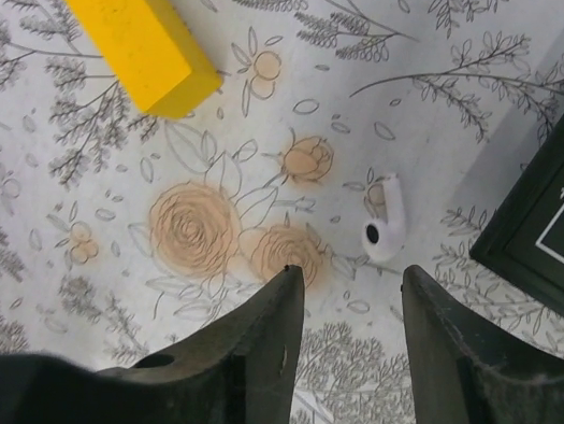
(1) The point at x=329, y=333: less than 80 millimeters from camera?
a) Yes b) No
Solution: b)
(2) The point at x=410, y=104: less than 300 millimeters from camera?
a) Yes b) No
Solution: a)
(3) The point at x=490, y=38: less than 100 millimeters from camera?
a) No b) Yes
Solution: a)
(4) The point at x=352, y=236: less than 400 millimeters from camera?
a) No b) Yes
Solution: b)
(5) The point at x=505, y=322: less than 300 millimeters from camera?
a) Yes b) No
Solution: a)
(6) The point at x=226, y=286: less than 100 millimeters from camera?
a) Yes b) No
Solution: b)
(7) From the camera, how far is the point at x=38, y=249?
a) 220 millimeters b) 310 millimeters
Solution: a)
